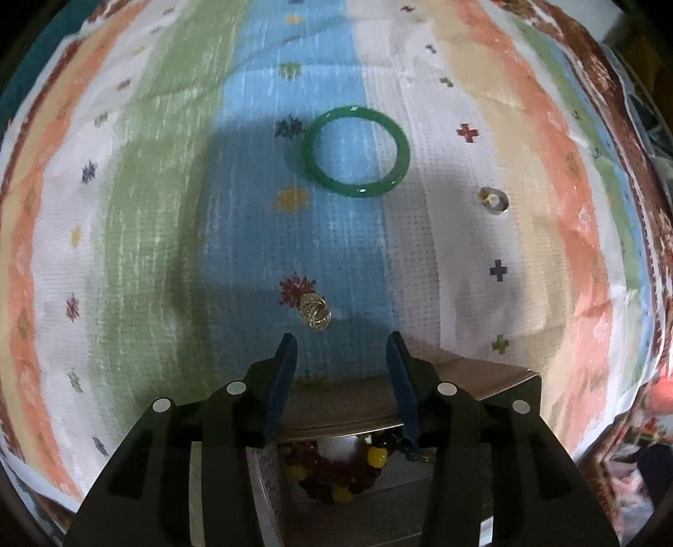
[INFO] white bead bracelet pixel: Not in view
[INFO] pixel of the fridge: Not in this picture
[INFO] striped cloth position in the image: (462,236)
